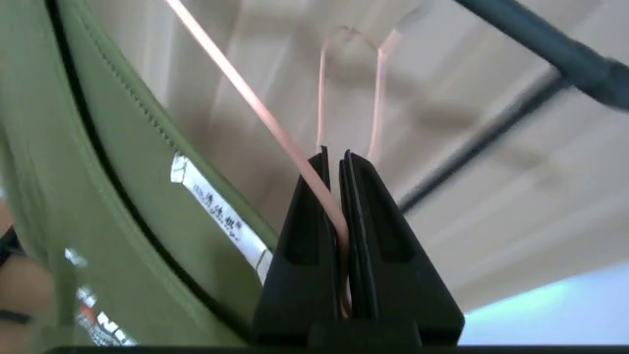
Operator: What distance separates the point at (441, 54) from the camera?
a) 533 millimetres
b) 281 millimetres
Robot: a)
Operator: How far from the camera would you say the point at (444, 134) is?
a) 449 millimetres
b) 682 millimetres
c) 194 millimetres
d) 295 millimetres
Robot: b)
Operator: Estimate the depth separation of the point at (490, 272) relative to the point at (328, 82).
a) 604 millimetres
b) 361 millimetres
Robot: b)
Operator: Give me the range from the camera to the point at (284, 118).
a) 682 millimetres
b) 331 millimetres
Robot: a)
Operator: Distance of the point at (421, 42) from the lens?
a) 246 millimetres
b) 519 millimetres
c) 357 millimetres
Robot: b)
